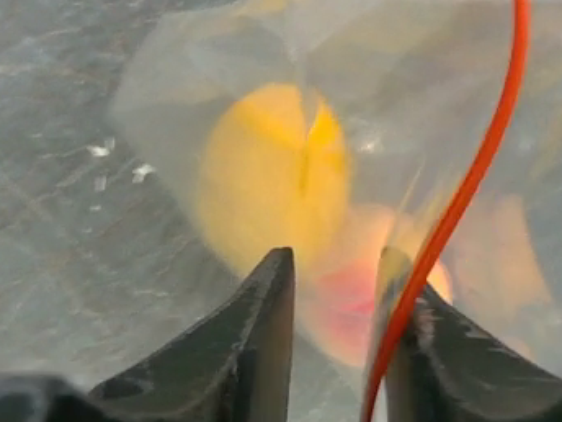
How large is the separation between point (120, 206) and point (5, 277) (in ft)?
0.209

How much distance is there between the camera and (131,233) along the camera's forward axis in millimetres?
347

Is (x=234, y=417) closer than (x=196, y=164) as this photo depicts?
Yes

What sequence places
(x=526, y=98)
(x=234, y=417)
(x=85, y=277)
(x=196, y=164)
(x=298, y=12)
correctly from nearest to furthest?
1. (x=234, y=417)
2. (x=85, y=277)
3. (x=196, y=164)
4. (x=298, y=12)
5. (x=526, y=98)

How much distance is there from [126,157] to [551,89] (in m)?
0.291

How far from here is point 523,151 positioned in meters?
0.419

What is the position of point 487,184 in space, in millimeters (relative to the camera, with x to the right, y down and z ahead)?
(136, -18, 408)

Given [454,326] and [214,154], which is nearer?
[454,326]

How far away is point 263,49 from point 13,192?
6.14 inches

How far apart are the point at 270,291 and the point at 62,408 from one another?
7.7 cm

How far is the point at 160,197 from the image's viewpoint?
1.159 ft

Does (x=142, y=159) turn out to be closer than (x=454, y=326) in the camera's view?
No

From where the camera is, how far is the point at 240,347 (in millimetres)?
90

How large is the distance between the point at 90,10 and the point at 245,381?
321 mm

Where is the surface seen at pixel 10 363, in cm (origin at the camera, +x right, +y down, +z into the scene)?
(-13.0, 7.3, 32.5)

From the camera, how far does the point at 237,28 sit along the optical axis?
14.76 inches

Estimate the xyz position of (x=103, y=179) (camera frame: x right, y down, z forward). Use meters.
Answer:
(-0.093, -0.017, 0.347)

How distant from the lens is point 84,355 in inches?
13.13

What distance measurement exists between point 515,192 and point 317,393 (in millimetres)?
184

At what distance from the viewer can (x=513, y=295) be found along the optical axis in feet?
1.320

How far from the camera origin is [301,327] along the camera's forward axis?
0.364 metres

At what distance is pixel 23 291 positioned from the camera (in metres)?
0.330

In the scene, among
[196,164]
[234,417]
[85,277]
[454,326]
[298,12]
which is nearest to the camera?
[234,417]
